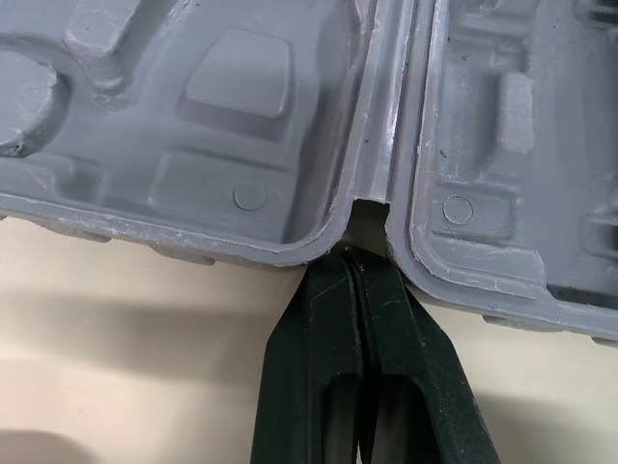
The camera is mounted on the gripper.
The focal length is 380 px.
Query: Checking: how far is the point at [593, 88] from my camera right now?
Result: 10.9 centimeters.
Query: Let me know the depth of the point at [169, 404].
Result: 8.9 centimeters.
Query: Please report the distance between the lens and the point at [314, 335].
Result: 6.1 centimeters.
